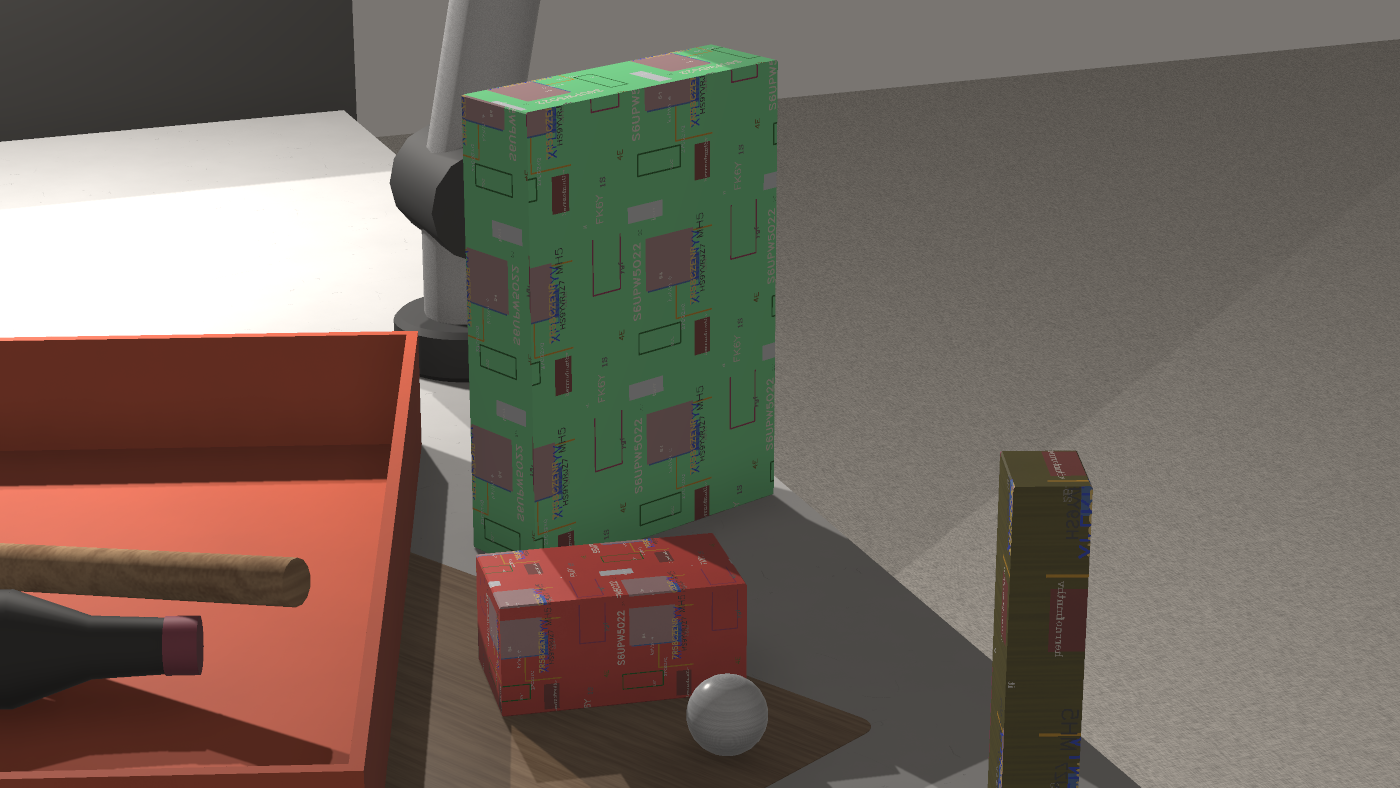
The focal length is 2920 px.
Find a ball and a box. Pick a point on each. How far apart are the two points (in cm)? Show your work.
Ball: at (727, 714), depth ≈ 140.0 cm
Box: at (608, 622), depth ≈ 145.9 cm
Difference in the image plane ≈ 7.1 cm
Depth difference = 145.9 - 140.0 = 5.9 cm
Straight-line distance = √(difference in the image plane² + depth difference²) = √(7.1² + 5.9²) = 9.2 cm
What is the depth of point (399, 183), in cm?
195.2
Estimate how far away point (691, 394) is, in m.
1.68
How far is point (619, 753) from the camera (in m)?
1.43
